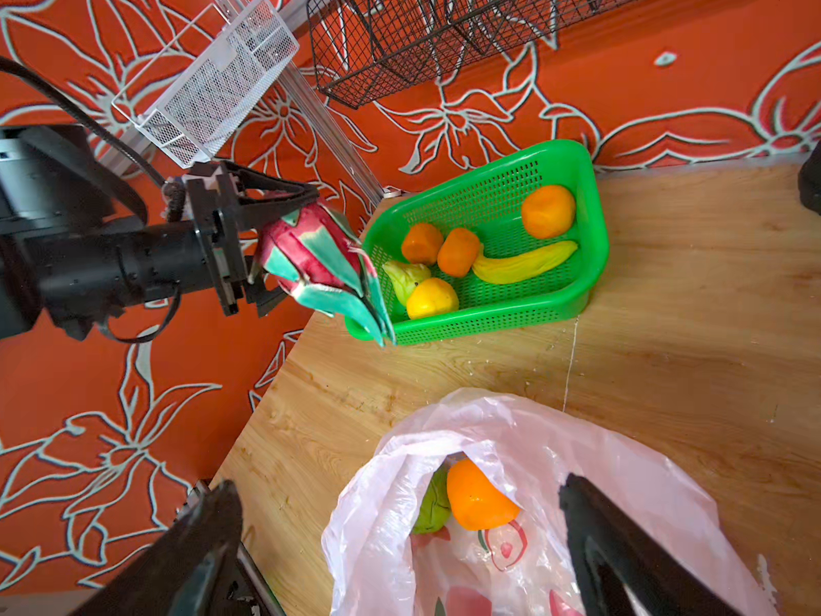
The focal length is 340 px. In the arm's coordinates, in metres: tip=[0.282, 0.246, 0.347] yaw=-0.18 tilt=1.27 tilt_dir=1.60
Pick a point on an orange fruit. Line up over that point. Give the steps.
Orange fruit: pixel (484, 509)
Going straight down, the gripper lands at: (609, 589)
Error right in the picture ≈ -0.081 m
Error up in the picture ≈ 0.057 m
Picture right, in the arm's axes = (cos(yaw), sin(yaw)) = (cos(-0.18), sin(-0.18)) = (0.984, -0.179)
Picture up, in the arm's axes = (-sin(yaw), cos(yaw)) = (0.179, 0.984)
Move = error right · picture right + error up · picture up = -0.081 · (0.984, -0.179) + 0.057 · (0.179, 0.984) = (-0.070, 0.071) m
New position = tip + move = (0.282, 0.246) + (-0.070, 0.071) = (0.212, 0.317) m
Length of the move = √((-0.070)² + 0.071²) = 0.100 m
Already lined up (within 0.02 m)? 0.100 ≥ 0.02, so no
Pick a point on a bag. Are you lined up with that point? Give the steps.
Bag: pixel (453, 572)
Going straight down, the gripper lands at: (609, 589)
Error right in the picture ≈ -0.140 m
Error up in the picture ≈ 0.019 m
Picture right, in the arm's axes = (cos(yaw), sin(yaw)) = (cos(-0.18), sin(-0.18)) = (0.984, -0.179)
Picture up, in the arm's axes = (-sin(yaw), cos(yaw)) = (0.179, 0.984)
Move = error right · picture right + error up · picture up = -0.140 · (0.984, -0.179) + 0.019 · (0.179, 0.984) = (-0.134, 0.044) m
New position = tip + move = (0.282, 0.246) + (-0.134, 0.044) = (0.148, 0.290) m
Length of the move = √((-0.134)² + 0.044²) = 0.141 m
Lined up (within 0.02 m)? 0.141 ≥ 0.02, so no
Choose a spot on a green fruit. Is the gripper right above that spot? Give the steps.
Green fruit: pixel (433, 516)
Going straight down, the gripper lands at: (609, 589)
Error right in the picture ≈ -0.144 m
Error up in the picture ≈ 0.062 m
Picture right, in the arm's axes = (cos(yaw), sin(yaw)) = (cos(-0.18), sin(-0.18)) = (0.984, -0.179)
Picture up, in the arm's axes = (-sin(yaw), cos(yaw)) = (0.179, 0.984)
Move = error right · picture right + error up · picture up = -0.144 · (0.984, -0.179) + 0.062 · (0.179, 0.984) = (-0.131, 0.087) m
New position = tip + move = (0.282, 0.246) + (-0.131, 0.087) = (0.151, 0.333) m
Length of the move = √((-0.131)² + 0.087²) = 0.157 m
Lined up (within 0.02 m)? 0.157 ≥ 0.02, so no
